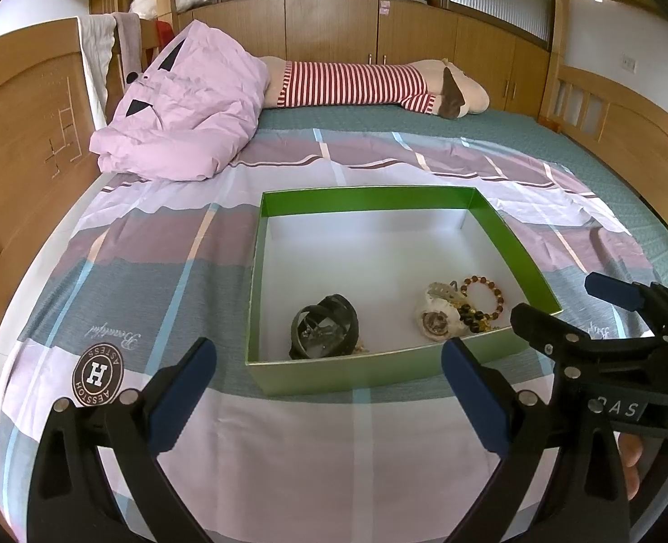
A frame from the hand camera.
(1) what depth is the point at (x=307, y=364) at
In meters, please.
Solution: Maybe 0.173 m.
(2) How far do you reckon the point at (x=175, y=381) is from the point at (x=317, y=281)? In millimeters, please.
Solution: It comes to 243 mm.
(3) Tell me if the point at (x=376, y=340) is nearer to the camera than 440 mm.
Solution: yep
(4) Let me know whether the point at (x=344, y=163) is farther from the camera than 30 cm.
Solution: yep
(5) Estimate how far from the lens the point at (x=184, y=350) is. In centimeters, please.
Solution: It's 24.2 cm away.
